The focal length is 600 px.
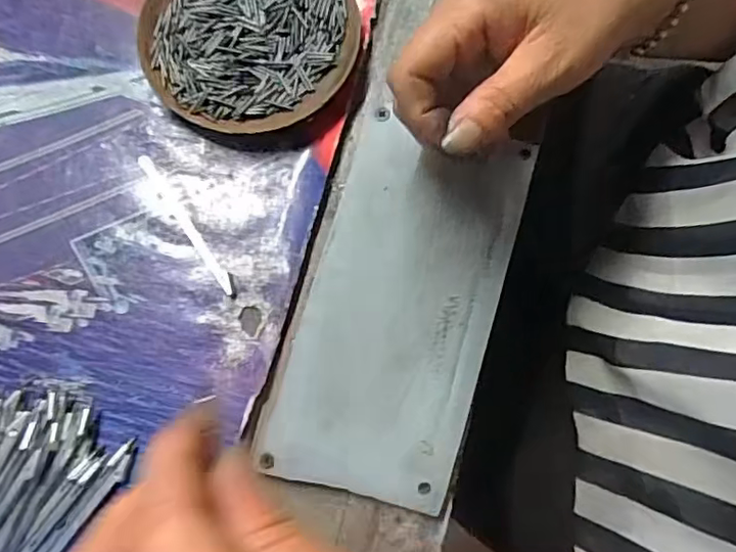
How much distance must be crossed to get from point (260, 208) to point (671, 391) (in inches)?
9.01

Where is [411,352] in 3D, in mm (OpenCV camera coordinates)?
(22, 38, 303)

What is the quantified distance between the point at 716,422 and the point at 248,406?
0.22 m

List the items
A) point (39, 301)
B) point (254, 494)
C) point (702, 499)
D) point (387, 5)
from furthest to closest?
point (387, 5)
point (39, 301)
point (702, 499)
point (254, 494)

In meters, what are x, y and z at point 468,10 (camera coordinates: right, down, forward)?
(0.041, -0.109, 0.246)

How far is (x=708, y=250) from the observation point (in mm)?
319

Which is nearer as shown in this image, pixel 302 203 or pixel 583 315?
pixel 302 203

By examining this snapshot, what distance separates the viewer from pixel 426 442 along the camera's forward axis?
29.3cm

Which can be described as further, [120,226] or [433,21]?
[120,226]

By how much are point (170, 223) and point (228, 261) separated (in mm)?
39

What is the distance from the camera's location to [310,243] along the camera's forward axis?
31.4cm

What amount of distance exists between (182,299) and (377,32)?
0.19 metres

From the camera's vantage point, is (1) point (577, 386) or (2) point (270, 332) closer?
(2) point (270, 332)

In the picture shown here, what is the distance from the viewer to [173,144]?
33.0cm

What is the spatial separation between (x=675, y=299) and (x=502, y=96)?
0.17 meters

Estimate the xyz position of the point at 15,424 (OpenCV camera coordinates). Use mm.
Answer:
(-165, 70, 282)

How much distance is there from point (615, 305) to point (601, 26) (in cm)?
17.3

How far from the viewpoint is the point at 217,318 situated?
1.023ft

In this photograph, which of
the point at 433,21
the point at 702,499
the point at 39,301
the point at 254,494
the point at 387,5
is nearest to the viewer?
the point at 254,494

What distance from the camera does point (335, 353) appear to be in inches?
11.89

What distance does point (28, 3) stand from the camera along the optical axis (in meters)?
0.34

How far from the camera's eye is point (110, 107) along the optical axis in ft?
1.09

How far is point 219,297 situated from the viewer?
313 millimetres
